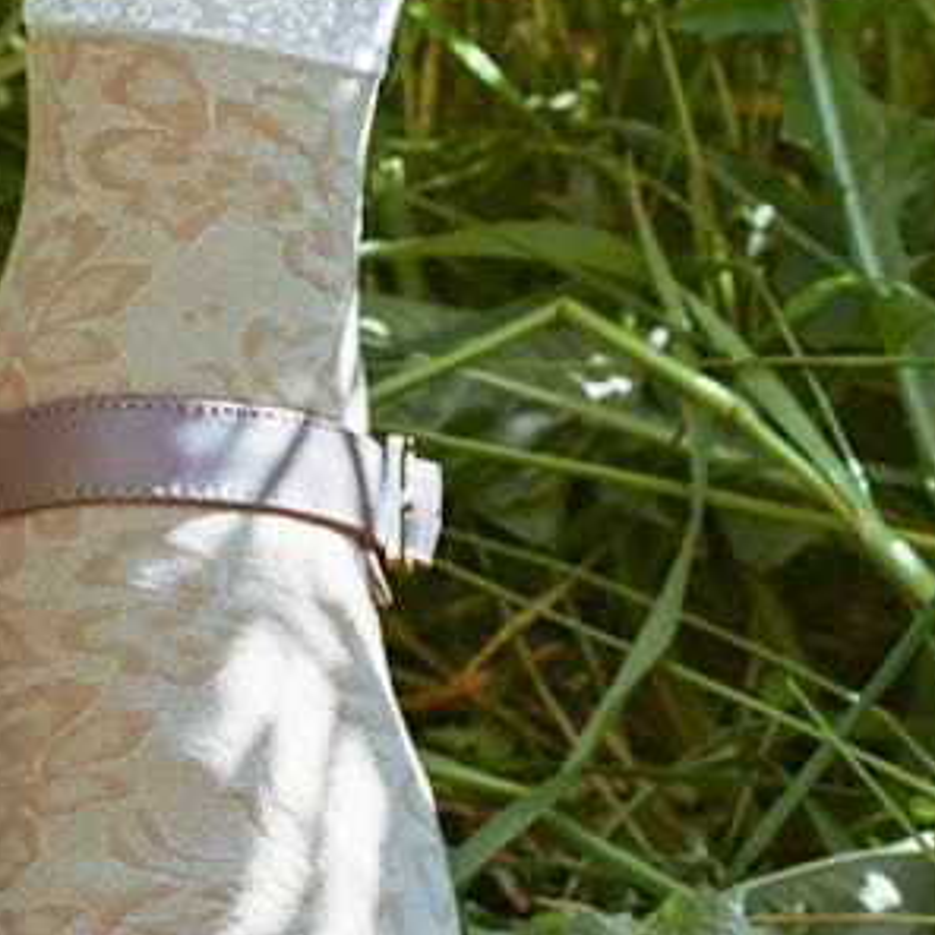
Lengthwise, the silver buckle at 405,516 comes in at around 2.9 cm.
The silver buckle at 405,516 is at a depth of 85.9 cm.
